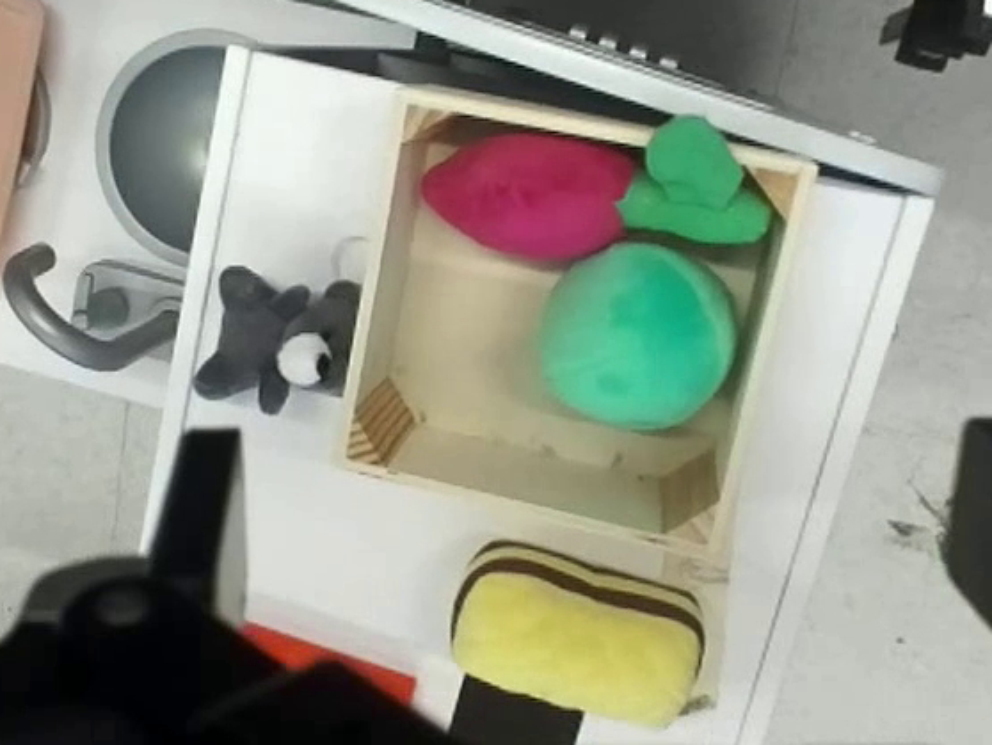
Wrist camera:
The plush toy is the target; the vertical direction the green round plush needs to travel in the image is down.
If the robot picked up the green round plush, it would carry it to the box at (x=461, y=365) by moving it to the left in the frame.
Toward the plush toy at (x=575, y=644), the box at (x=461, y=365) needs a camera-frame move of 3.7 cm right, 9.7 cm down and 4.0 cm back.
